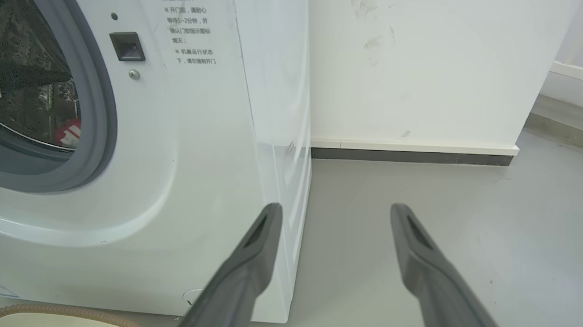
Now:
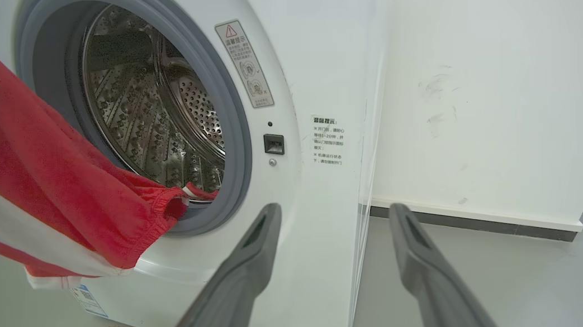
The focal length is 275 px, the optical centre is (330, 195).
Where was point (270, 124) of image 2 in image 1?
[114, 16]
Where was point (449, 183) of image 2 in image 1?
[391, 115]
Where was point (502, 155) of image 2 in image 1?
[441, 81]
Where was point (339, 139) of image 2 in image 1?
[203, 24]
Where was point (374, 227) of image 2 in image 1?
[318, 169]
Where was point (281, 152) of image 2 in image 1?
[141, 57]
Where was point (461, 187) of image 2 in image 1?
[403, 119]
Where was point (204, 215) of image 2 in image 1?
[74, 161]
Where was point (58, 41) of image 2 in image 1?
out of view
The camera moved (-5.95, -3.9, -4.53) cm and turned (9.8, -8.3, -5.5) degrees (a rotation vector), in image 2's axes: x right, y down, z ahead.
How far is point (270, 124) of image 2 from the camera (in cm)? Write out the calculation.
In image 1: (114, 16)
Lens distortion: too large to triangulate
Estimated depth ≈ 29.6 cm
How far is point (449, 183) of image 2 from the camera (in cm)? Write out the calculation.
In image 1: (391, 115)
Lens distortion: small
With the camera's turn undone = (391, 115) rotated by (-9.8, 8.3, 5.5) degrees = (437, 170)
Parallax in y = 170 − 183 = -13 px
Pixels from centre = 170 − 195 = -25 px
Depth = (focal length × move down − pixels from centre × move ahead) ÷ parallax = (275 × (-3.9) − (-25) × (-4.53)) ÷ (-13) = (-1072.5 − 113.25) ÷ (-13) = -1185.75 ÷ (-13) = 91.2 cm
